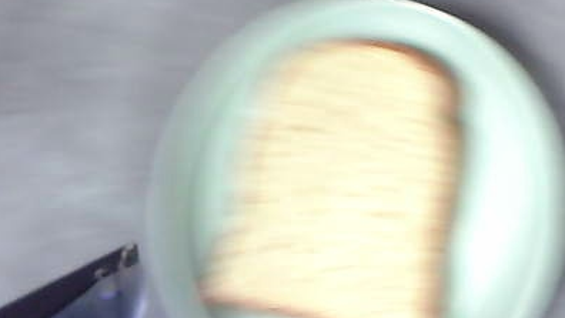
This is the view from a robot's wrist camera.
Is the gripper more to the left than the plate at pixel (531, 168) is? Yes.
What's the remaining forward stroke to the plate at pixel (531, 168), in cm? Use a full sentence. The approach depth from the fingertips to the plate at pixel (531, 168) is about 13.7 cm.
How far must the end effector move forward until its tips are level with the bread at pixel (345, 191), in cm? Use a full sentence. In the pointing direction, the distance still to close between the jaws and the bread at pixel (345, 191) is 15.4 cm.
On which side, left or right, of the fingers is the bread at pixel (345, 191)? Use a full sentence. In the photo, the bread at pixel (345, 191) is found to the left of the gripper.
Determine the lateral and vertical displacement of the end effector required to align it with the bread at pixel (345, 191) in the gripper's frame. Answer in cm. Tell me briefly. It's 1.1 cm left and 5.9 cm down.
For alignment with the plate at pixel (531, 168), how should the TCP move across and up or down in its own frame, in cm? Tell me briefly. Shift 6.9 cm right and 4.0 cm down.
